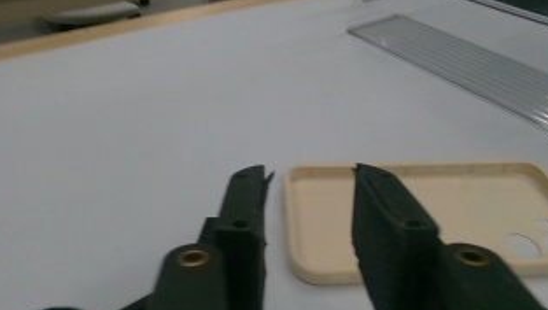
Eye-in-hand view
Input: Camera distance of the point at 345,137?
Output: 280 millimeters
Input: Depth comparison between the point at 463,88 and the point at 520,130: which is farther?
Output: the point at 463,88
Input: Measured from the camera, is the point at 144,170 farther than the point at 174,79? Return a boolean.
Output: false
Input: Estimate depth: the point at 466,125.
Output: 295 millimeters
Input: I want to know how far the point at 403,118 is from the camera.
Output: 301 millimeters
Input: how far the point at 345,137 from the point at 463,88
Output: 138 millimeters
Input: I'm wondering how far the point at 466,125 is from the point at 403,118.
Output: 48 millimeters
